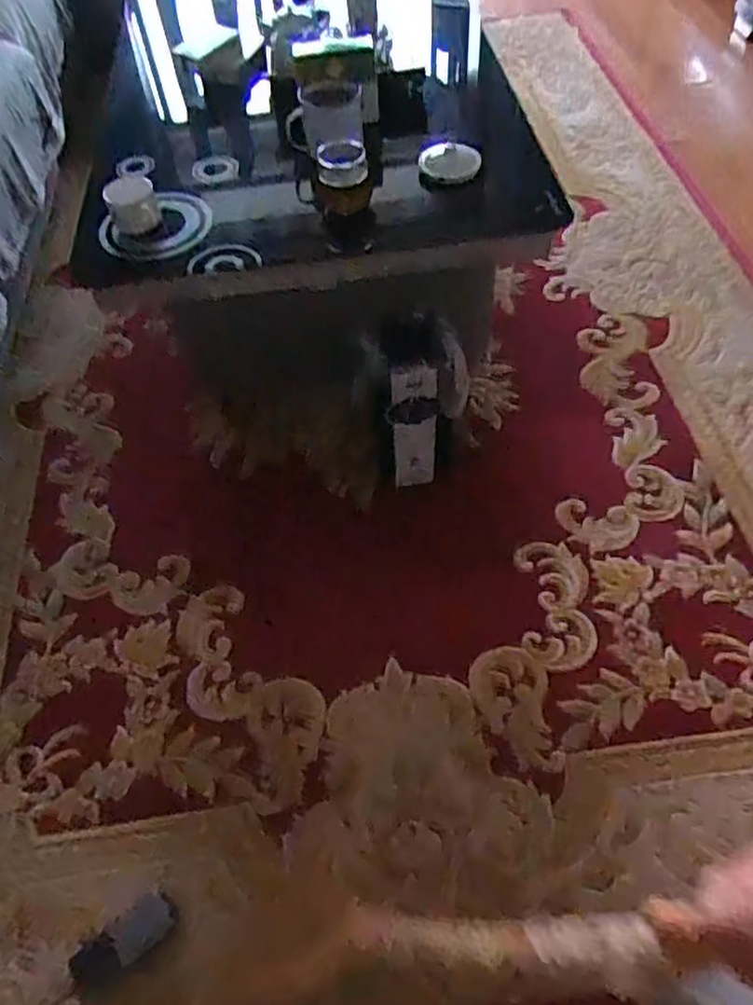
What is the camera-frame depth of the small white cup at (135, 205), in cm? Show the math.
Edge pixels: (122, 175), (142, 235)
Physical size across the view ≈ 9.5 cm
Size in pixels = √((142 − 122)² + (235 − 175)²) = 63 px
Focal length ≈ 710 px
Depth = focal length × physical size / size in pixels = 710 × 9.5 / 63 = 107.1 cm
